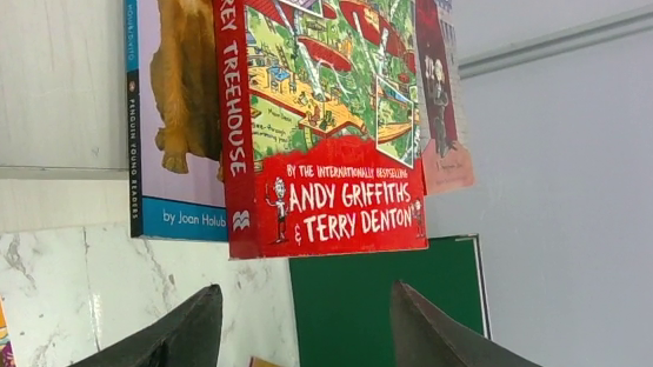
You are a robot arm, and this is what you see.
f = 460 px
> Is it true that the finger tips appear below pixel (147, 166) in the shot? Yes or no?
Yes.
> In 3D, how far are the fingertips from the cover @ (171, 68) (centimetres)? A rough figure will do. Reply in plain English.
It's 8 cm.
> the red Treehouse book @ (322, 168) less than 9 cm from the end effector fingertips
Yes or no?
yes
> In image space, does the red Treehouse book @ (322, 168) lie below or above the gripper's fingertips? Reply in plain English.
The red Treehouse book @ (322, 168) appears above the gripper's fingertips in the shot.
